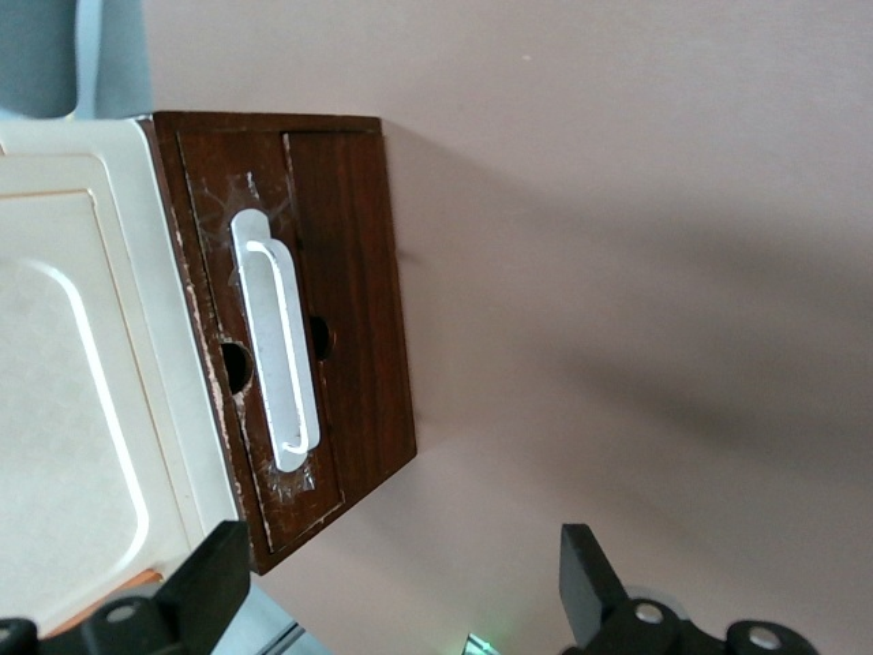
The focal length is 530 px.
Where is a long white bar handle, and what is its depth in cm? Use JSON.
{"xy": [265, 265], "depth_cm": 37.9}
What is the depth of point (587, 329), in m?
0.417
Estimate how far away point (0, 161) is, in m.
0.269
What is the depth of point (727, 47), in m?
0.306
